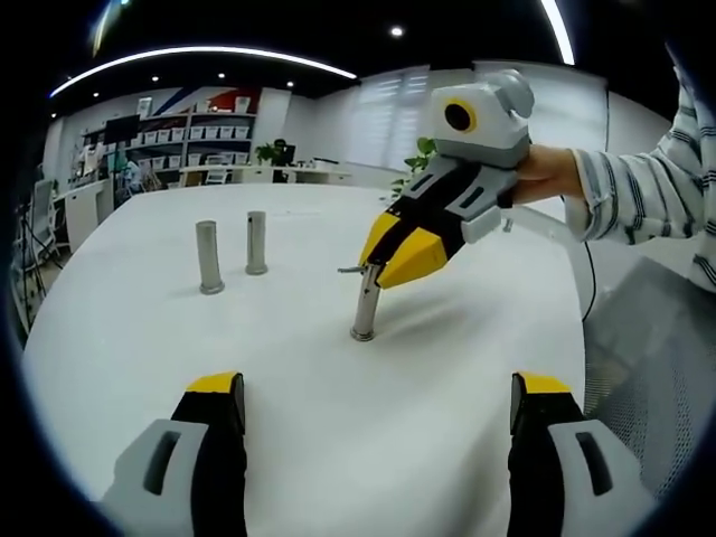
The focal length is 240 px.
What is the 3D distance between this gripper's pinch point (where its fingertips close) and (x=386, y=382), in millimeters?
31

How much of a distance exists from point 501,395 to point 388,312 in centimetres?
12.6

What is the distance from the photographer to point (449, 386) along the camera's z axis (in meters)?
0.147

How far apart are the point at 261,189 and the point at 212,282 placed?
0.714 metres

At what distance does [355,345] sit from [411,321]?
64 millimetres

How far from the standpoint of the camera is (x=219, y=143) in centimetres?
337.2

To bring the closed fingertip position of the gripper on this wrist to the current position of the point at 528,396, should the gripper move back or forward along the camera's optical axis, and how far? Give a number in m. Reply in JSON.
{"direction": "back", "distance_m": 0.041}

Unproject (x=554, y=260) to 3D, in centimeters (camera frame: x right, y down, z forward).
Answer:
(68.6, -5.3, 71.6)

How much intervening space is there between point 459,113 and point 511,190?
0.231 feet

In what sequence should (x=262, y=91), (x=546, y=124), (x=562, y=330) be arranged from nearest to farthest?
(x=562, y=330)
(x=546, y=124)
(x=262, y=91)

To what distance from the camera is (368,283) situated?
164mm

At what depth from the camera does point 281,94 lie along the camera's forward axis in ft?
12.479

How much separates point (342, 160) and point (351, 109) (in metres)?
1.065

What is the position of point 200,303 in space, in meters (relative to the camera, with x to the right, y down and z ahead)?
(-0.153, 0.026, 0.167)

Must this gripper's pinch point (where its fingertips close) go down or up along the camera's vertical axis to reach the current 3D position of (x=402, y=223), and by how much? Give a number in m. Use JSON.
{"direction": "up", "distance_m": 0.095}

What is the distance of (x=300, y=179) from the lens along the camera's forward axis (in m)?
3.643

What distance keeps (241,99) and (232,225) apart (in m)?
5.050

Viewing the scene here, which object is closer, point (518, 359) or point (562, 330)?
point (518, 359)

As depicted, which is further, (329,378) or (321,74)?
(321,74)

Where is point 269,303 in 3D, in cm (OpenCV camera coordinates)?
(-9.3, 2.6, 19.4)

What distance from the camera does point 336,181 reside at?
310.2cm

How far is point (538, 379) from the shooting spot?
8.5cm

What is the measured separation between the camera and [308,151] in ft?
15.489

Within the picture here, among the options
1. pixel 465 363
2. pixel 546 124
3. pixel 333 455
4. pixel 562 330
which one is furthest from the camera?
pixel 546 124

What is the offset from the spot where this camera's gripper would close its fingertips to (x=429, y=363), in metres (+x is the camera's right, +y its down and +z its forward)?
(0.038, 0.009, 0.051)

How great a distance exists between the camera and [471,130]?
5.51 inches

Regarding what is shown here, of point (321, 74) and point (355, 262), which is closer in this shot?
point (355, 262)
